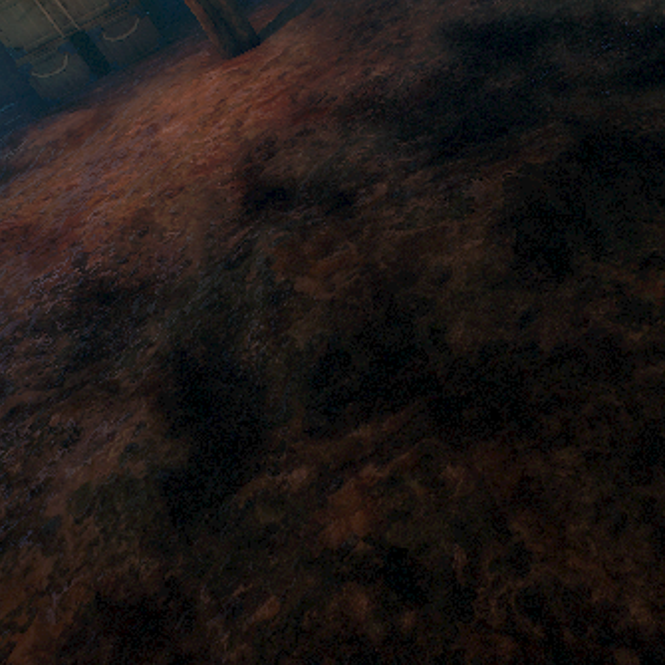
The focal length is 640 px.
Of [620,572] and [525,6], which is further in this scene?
[525,6]

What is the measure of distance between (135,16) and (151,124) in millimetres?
3745

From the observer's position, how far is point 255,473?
309 centimetres

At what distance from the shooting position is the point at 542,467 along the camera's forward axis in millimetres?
2387

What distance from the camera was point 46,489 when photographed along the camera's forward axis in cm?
363

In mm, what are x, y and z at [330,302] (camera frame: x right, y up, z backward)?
(0, 181, -3503)

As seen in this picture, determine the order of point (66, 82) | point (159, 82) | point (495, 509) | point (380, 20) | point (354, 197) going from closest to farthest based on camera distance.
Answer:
1. point (495, 509)
2. point (354, 197)
3. point (380, 20)
4. point (159, 82)
5. point (66, 82)

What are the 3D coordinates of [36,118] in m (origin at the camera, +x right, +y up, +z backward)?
(-4.74, 3.50, -10.28)

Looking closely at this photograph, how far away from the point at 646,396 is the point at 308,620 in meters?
1.46

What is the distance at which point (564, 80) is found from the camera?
13.4 feet

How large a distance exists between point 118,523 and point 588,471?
2132 millimetres

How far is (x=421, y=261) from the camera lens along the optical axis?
336 cm

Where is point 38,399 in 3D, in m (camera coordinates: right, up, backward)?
(-1.81, -0.37, -4.33)

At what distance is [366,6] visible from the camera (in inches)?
273

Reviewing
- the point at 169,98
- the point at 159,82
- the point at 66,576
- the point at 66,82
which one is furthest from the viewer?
the point at 66,82

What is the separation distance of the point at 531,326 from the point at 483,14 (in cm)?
384

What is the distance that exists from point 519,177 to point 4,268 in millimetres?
4727

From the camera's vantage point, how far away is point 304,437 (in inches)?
120

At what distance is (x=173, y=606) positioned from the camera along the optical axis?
2.82 metres

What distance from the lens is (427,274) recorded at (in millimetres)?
3275

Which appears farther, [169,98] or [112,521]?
[169,98]

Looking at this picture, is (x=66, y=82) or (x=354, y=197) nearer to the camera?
(x=354, y=197)

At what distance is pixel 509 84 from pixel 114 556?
3779 mm
